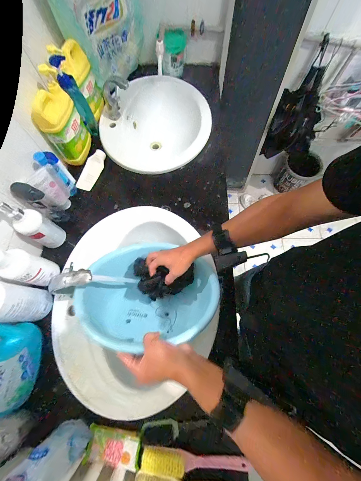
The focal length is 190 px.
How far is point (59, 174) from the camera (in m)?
0.578
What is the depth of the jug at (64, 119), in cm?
61.8
